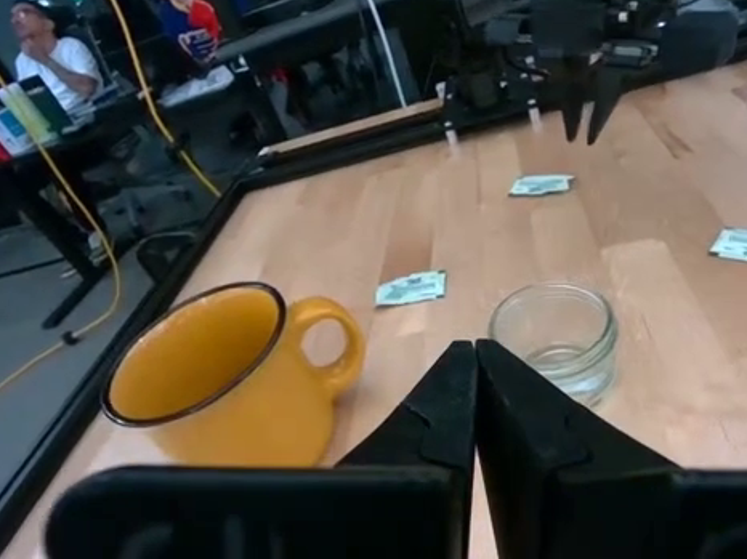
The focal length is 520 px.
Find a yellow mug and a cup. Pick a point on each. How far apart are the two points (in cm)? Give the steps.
Yellow mug: pixel (257, 388), depth ≈ 27.9 cm
Cup: pixel (553, 321), depth ≈ 33.0 cm
Offset in the image plane ≈ 17.5 cm
Depth offset = 33.0 - 27.9 = 5.1 cm
Straight-line distance = √(offset in the image plane² + depth offset²) = √(17.5² + 5.1²) = 18.2 cm
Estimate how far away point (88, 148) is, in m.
2.170
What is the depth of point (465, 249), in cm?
48.3
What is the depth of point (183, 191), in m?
3.340
